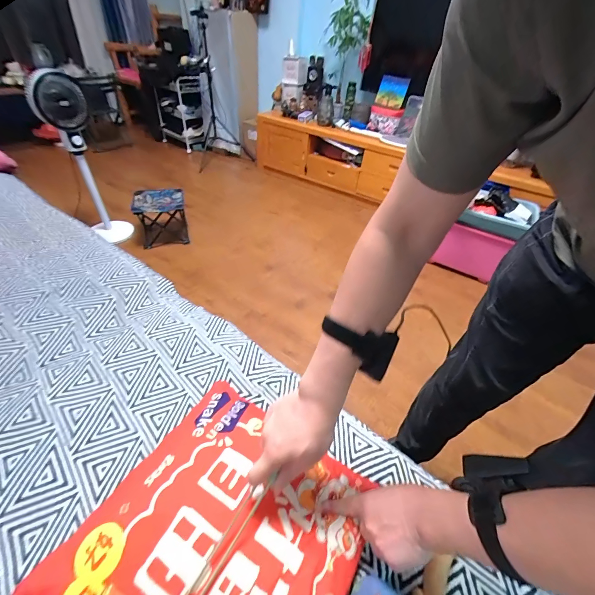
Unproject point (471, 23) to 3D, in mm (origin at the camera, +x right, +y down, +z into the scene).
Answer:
(119, -187, 203)

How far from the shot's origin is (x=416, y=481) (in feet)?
1.79

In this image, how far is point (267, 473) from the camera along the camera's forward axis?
36.6cm

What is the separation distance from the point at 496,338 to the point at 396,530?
36.7 centimetres

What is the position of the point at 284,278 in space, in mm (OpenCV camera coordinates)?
(-75, -108, 1688)

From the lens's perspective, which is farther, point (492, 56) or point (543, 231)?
point (543, 231)

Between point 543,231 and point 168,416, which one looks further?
point 168,416

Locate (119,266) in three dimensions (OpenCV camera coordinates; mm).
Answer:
(-575, -101, 960)

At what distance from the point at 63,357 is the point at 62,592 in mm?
532

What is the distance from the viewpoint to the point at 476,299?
1587 mm

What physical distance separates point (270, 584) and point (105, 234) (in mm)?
1955

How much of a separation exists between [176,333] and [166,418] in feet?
0.78

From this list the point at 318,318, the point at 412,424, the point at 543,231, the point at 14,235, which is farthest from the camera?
the point at 318,318

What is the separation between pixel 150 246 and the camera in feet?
5.72

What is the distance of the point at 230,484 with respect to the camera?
41.5cm

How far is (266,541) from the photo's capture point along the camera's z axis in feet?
1.23

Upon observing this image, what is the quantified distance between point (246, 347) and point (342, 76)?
2.44 m

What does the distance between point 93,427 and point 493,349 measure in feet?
2.53

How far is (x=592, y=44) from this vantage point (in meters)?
0.16

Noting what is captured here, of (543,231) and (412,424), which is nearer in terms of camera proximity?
(543,231)

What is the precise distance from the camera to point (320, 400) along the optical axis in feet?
1.20

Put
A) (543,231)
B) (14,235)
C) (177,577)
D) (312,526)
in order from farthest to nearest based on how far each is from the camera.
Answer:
(14,235)
(543,231)
(312,526)
(177,577)

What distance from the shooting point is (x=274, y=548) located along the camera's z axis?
1.224 ft
